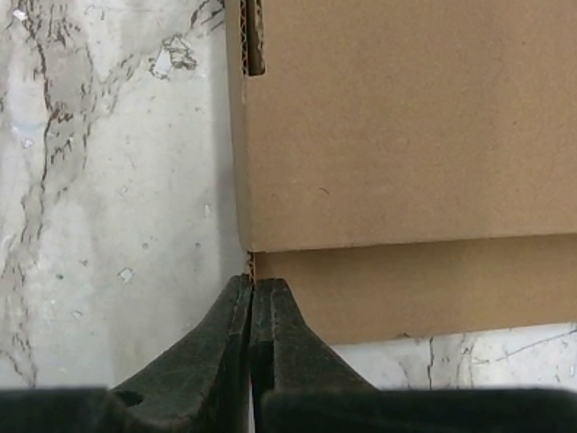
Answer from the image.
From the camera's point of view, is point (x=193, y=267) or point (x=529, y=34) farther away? point (x=193, y=267)
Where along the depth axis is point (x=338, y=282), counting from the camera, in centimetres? 15.6 centimeters
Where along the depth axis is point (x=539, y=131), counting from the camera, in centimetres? 13.9 centimeters
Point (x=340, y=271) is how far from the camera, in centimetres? 15.5 centimeters
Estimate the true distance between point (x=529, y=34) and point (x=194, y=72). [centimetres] 8.6 centimeters
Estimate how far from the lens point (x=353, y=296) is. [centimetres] 15.8 centimeters
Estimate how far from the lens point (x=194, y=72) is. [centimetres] 15.8 centimeters
